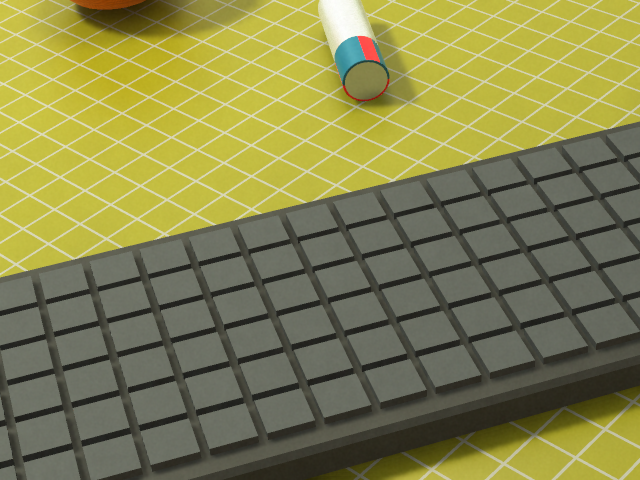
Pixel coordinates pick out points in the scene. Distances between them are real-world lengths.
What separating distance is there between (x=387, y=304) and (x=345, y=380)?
0.141 feet

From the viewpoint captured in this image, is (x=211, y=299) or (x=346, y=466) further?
(x=211, y=299)

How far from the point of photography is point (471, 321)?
0.508 metres

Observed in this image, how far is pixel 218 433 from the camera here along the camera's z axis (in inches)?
18.69

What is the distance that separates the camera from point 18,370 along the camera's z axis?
506mm

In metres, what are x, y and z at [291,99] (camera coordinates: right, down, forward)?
(-0.013, -0.063, 0.662)

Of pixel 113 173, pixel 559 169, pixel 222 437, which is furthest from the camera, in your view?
pixel 113 173

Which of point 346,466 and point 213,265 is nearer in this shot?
point 346,466

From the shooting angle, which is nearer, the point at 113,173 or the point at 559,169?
the point at 559,169

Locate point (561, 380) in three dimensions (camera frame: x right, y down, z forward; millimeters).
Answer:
(79, 46, 487)

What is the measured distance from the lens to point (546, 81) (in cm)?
65.8

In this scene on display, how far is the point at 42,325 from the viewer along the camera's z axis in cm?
52.4

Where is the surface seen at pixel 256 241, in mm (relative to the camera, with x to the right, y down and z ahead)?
(-24, 1, 553)

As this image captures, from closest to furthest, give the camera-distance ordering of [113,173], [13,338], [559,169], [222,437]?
[222,437] < [13,338] < [559,169] < [113,173]

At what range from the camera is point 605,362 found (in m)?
0.491

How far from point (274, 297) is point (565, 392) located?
0.354 feet

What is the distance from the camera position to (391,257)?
0.540 metres

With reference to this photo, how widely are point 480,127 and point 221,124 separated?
0.113 metres

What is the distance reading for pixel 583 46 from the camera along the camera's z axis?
0.679m

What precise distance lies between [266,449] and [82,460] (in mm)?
59

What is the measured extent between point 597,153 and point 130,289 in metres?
0.190

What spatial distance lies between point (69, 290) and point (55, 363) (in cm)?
3.6

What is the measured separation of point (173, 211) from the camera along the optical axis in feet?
1.974
